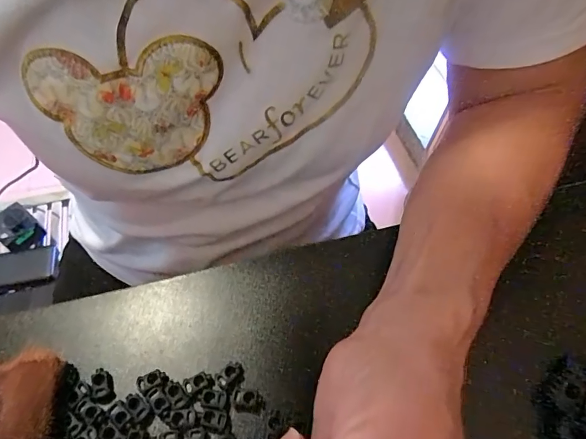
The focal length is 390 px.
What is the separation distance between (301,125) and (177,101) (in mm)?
76

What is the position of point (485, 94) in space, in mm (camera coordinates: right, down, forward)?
(134, -88, 290)

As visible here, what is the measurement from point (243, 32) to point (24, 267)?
0.693 meters

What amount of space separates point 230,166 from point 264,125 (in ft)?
0.112

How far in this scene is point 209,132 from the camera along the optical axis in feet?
0.767

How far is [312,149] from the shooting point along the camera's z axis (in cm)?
25.7

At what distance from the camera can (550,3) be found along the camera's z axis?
9.21 inches

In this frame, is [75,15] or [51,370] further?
[51,370]

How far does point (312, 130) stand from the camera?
248 mm

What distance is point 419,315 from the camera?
6.72 inches

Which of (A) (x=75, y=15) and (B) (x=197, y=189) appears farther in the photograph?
(B) (x=197, y=189)

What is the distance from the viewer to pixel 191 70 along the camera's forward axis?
0.660ft

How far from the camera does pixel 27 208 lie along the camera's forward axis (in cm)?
75.9

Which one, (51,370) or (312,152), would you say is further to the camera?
(312,152)

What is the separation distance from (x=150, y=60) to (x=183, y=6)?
30 mm

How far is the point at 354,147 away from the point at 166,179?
0.125 meters

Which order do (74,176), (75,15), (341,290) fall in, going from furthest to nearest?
(341,290) → (74,176) → (75,15)

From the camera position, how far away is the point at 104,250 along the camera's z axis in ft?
1.218

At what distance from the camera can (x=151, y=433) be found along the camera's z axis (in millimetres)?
198

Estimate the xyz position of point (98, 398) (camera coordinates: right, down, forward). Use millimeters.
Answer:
(-105, 97, 205)

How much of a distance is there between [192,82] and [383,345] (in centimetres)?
15.9

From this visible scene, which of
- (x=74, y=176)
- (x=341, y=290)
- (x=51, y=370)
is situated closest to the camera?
(x=51, y=370)

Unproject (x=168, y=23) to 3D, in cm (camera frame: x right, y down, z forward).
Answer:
(-6.1, -9.6, 18.9)
